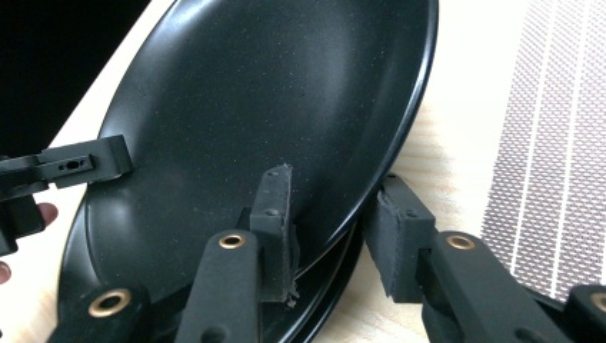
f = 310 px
The surface at (232, 75) has a depth from the camera of 19.0 cm.
In camera coordinates, the surface at (443, 242) has a depth of 6.9 cm.
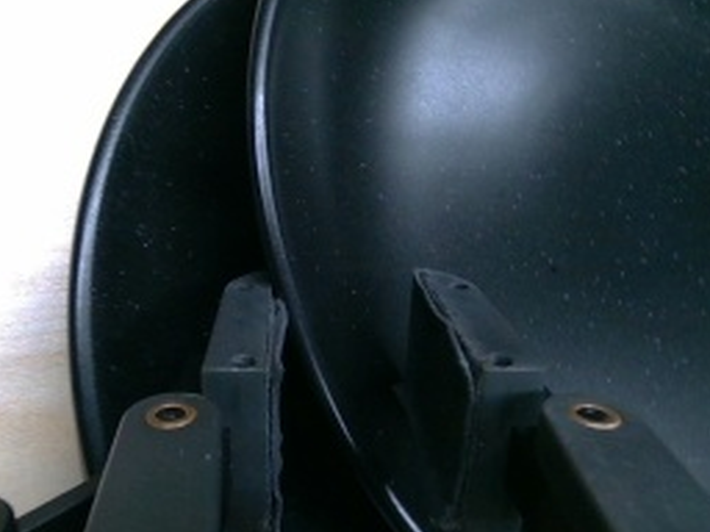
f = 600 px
The surface at (442, 1) has a depth from the camera of 15.4 cm.
In camera coordinates, the surface at (511, 405) has a depth of 7.5 cm.
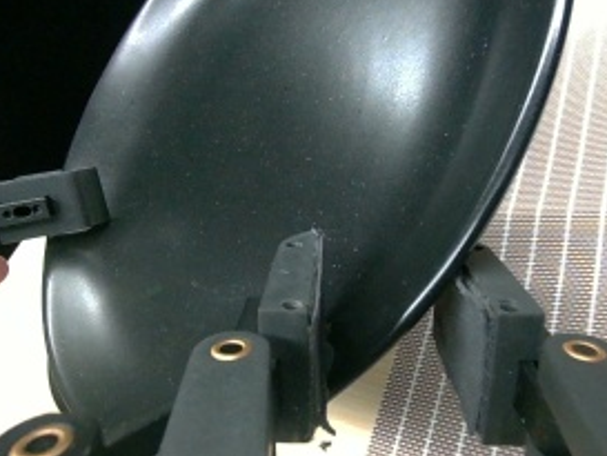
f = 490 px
The surface at (599, 61) has a depth from the camera of 23.5 cm.
In camera coordinates, the surface at (136, 274) has a depth of 18.4 cm.
